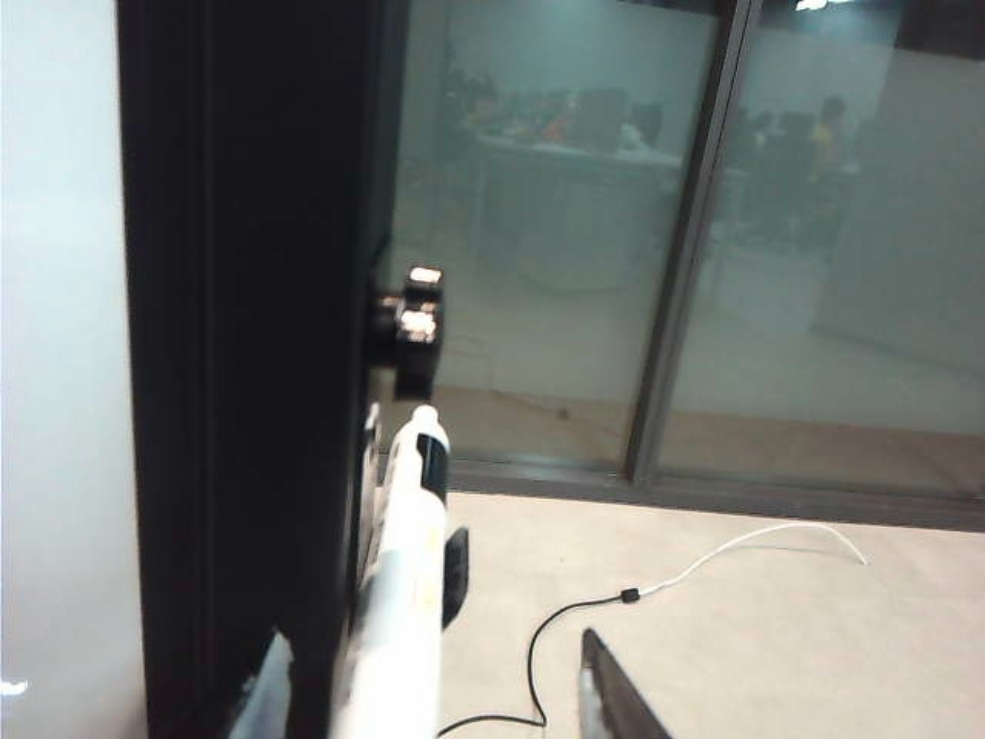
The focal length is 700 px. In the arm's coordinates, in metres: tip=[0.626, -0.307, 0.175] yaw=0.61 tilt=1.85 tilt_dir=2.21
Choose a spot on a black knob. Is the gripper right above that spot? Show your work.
Black knob: pixel (408, 319)
Spot straight below the gripper: (428, 701)
Offset right in the picture ≈ -0.011 m
Offset up in the picture ≈ 0.020 m
Picture right, in the arm's axes = (cos(yaw), sin(yaw)) = (cos(0.61), sin(0.61)) = (0.820, 0.573)
Picture up, in the arm's axes = (-sin(yaw), cos(yaw)) = (-0.573, 0.820)
Move = offset right · picture right + offset up · picture up = -0.011 · (0.820, 0.573) + 0.020 · (-0.573, 0.820) = (-0.020, 0.010) m
Goal = tip + move = (0.626, -0.307) + (-0.020, 0.010) = (0.606, -0.297) m
Length of the move = √((-0.020)² + 0.010²) = 0.022 m
Lined up (within 0.02 m)? 0.022 ≥ 0.02, so no
